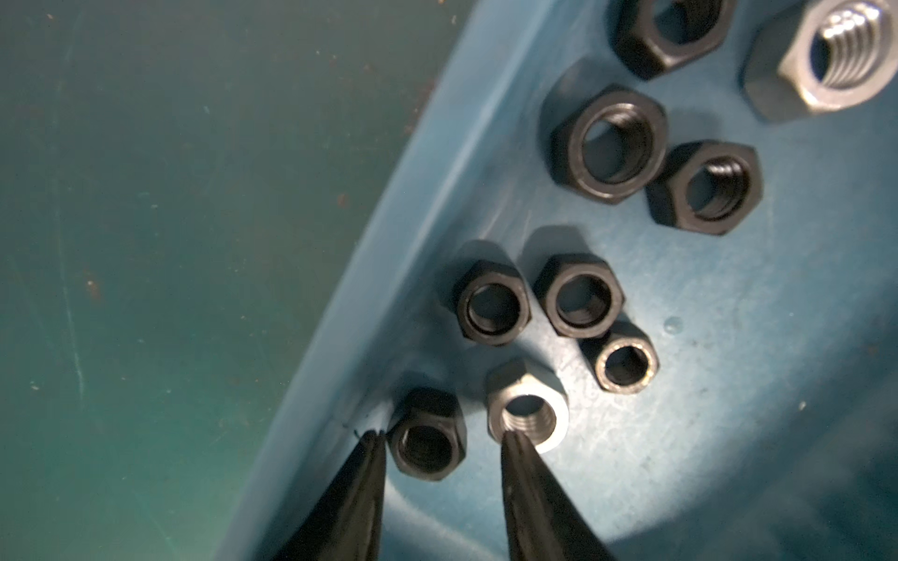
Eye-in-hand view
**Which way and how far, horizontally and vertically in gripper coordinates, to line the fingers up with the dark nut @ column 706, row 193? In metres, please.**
The in-plane displacement from the gripper axis to the dark nut @ column 706, row 193 amounts to 0.071 m right and 0.067 m up.

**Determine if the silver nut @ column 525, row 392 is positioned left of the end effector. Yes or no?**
No

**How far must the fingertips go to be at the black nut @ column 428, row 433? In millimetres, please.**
Roughly 7 mm.

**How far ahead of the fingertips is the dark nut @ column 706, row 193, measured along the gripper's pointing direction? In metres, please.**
Around 0.022 m to go.

